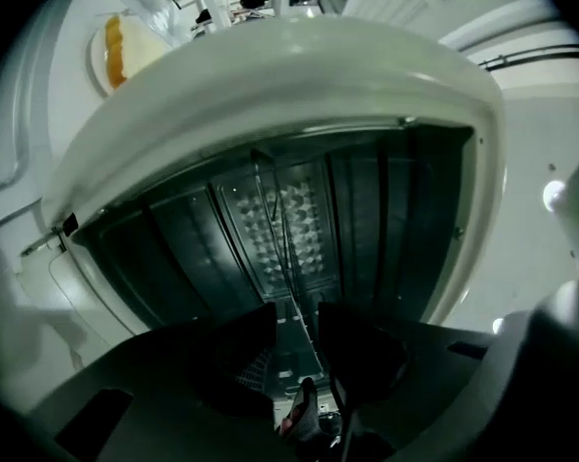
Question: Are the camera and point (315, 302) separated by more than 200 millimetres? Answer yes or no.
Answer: Yes.

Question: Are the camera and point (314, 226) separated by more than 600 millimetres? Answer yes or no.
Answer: No.

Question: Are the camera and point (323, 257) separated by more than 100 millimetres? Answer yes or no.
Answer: Yes.

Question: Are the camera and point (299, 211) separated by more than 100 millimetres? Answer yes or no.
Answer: Yes.

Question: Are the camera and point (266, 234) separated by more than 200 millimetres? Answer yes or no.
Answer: Yes.

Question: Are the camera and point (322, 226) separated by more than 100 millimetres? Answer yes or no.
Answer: Yes.

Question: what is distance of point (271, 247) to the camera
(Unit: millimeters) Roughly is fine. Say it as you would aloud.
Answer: Three hundred thirteen millimetres.

